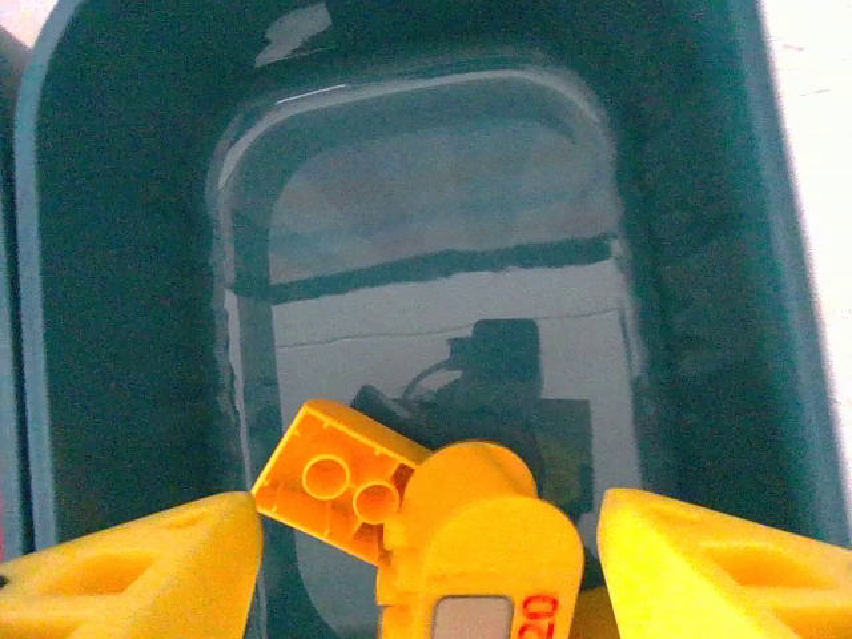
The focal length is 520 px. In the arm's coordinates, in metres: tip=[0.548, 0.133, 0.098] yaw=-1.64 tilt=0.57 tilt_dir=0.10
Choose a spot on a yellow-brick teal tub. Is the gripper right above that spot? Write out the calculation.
Yellow-brick teal tub: at (120, 266)
Spot straight below the gripper: (443, 480)
Error right in the picture ≈ -0.089 m
Error up in the picture ≈ 0.056 m
Picture right, in the arm's axes = (cos(yaw), sin(yaw)) = (cos(-1.64), sin(-1.64)) = (-0.069, -0.998)
Picture up, in the arm's axes = (-sin(yaw), cos(yaw)) = (0.998, -0.069)
Move = error right · picture right + error up · picture up = -0.089 · (-0.069, -0.998) + 0.056 · (0.998, -0.069) = (0.062, 0.085) m
Target = tip + move = (0.548, 0.133) + (0.062, 0.085) = (0.610, 0.218) m
Distance to move = √(0.062² + 0.085²) = 0.105 m
Lined up (within 0.02 m)? 0.105 ≥ 0.02, so no
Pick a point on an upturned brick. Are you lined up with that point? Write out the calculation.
Upturned brick: at (340, 471)
Spot straight below the gripper: (443, 480)
Error right in the picture ≈ -0.029 m
Error up in the picture ≈ 0.000 m
Picture right, in the arm's axes = (cos(yaw), sin(yaw)) = (cos(-1.64), sin(-1.64)) = (-0.069, -0.998)
Picture up, in the arm's axes = (-sin(yaw), cos(yaw)) = (0.998, -0.069)
Move = error right · picture right + error up · picture up = -0.029 · (-0.069, -0.998) + 0.000 · (0.998, -0.069) = (0.002, 0.029) m
Target = tip + move = (0.548, 0.133) + (0.002, 0.029) = (0.550, 0.162) m
Distance to move = √(0.002² + 0.029²) = 0.029 m
Lined up (within 0.02 m)? 0.029 ≥ 0.02, so no
